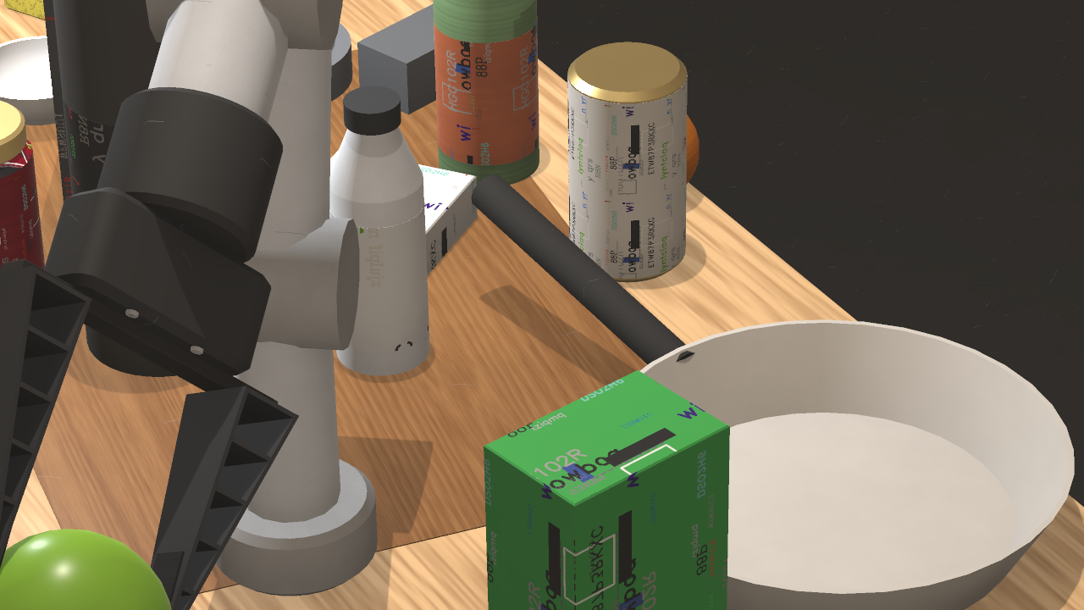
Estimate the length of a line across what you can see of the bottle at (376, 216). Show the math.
Actual size ≈ 16.2 cm
Edges: (372, 86), (383, 376)
Size in the image = sqrt((383 - 372)^2 + (376 - 86)^2) = 290 px
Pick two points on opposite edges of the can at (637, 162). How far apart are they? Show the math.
Actual size ≈ 6.5 cm
Edges: (568, 162), (686, 162)
Size in the image = 686 - 568 = 118 px
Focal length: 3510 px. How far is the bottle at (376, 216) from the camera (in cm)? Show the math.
Distance = focal length * actual size / size in the image = 3510 * 16.2 / 290 = 196.1 cm
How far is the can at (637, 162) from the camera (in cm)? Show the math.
Distance = focal length * actual size / size in the image = 3510 * 6.5 / 118 = 193.3 cm
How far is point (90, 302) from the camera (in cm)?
129.9
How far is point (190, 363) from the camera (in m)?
1.346
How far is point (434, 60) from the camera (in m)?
2.053
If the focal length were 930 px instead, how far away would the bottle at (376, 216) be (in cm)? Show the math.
Distance = focal length * actual size / size in the image = 930 * 16.2 / 290 = 52.0 cm
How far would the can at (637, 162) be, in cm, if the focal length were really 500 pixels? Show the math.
Distance = focal length * actual size / size in the image = 500 * 6.5 / 118 = 27.5 cm
